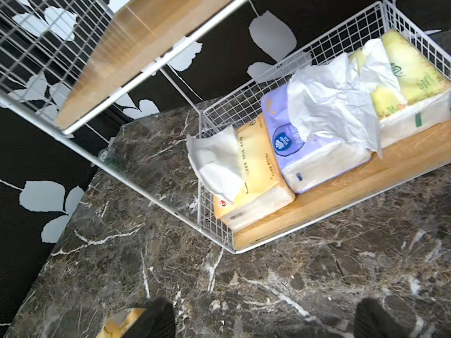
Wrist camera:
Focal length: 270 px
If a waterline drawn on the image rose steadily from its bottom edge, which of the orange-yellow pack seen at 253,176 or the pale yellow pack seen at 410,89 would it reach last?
The pale yellow pack.

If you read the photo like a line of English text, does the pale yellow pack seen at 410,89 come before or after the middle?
After.

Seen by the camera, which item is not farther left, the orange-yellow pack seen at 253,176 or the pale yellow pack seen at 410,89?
The pale yellow pack.

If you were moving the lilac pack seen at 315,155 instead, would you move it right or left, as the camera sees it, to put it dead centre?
Left.

